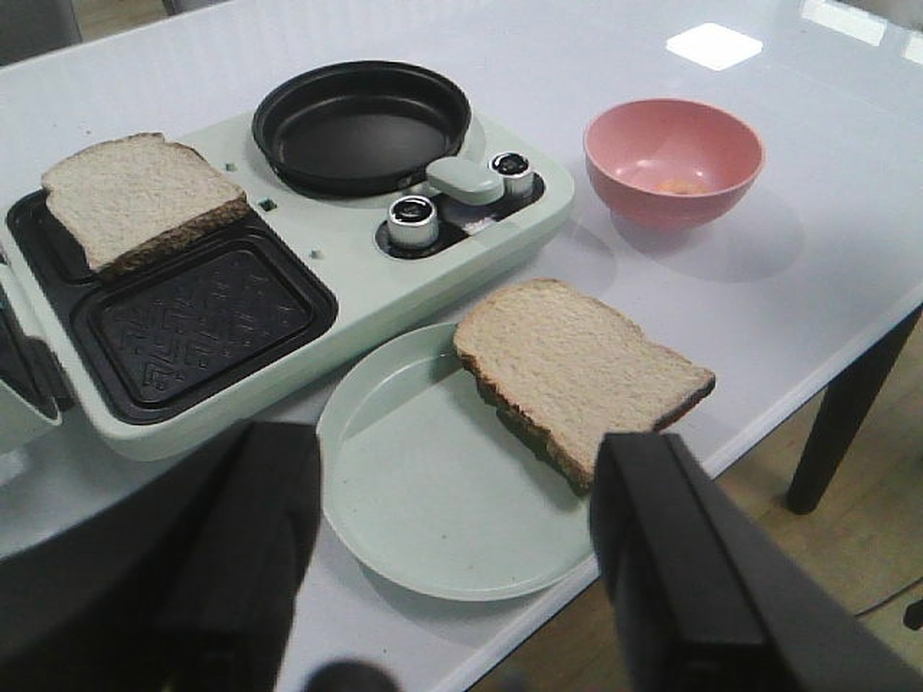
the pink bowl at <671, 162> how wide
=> 128 mm.
